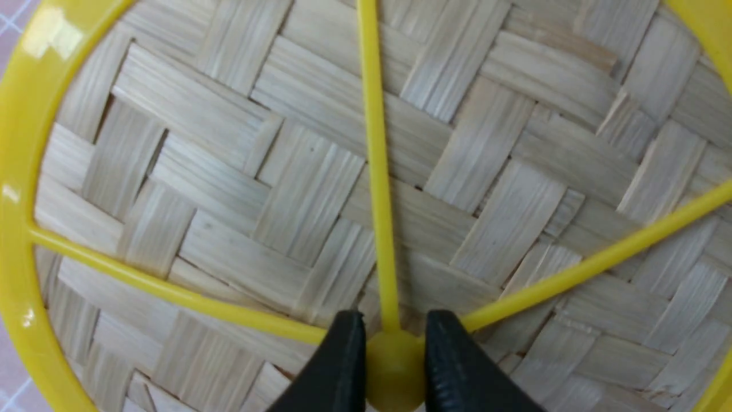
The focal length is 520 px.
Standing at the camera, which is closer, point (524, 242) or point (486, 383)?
point (486, 383)

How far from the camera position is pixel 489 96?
0.114m

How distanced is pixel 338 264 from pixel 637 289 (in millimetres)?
70

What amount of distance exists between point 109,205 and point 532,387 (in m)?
0.111

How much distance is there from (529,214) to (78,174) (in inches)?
4.27

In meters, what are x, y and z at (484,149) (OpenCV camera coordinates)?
(0.024, -0.015, 0.115)

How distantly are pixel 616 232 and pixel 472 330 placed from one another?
0.040 m

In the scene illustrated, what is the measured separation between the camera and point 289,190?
11.9 centimetres

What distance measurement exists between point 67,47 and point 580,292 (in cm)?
13.3

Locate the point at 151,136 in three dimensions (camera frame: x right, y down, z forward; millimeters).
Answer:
(-53, -18, 122)

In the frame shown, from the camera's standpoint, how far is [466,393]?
0.266 feet

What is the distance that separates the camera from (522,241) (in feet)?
0.388

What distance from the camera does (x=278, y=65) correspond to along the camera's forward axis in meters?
0.116

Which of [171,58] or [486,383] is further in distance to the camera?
[171,58]

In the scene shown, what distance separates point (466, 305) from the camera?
12.0 centimetres

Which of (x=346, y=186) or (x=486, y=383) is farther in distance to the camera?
(x=346, y=186)

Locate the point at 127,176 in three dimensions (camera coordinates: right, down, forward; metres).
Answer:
(-0.060, -0.009, 0.125)

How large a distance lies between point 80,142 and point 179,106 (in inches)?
1.11

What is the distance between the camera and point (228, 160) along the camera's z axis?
0.120 m

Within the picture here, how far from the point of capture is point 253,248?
124 millimetres

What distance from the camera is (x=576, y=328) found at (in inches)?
4.81
